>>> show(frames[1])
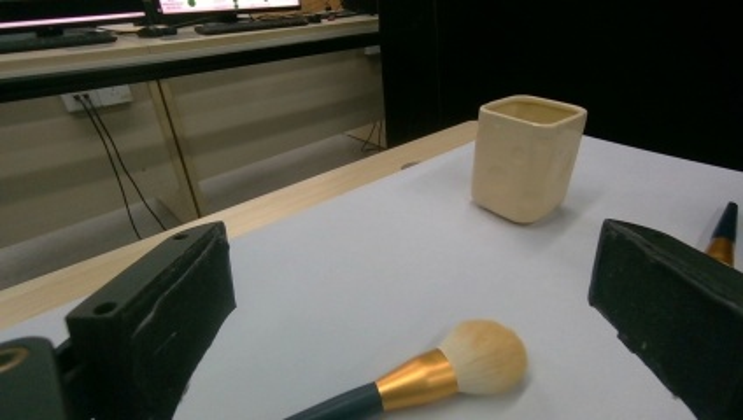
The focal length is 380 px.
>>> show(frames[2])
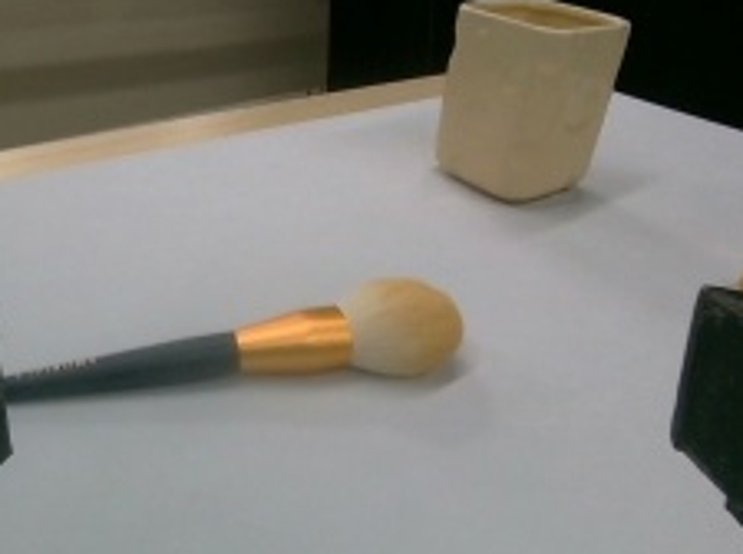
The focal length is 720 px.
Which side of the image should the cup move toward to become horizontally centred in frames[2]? left
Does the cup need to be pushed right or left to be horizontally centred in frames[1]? left
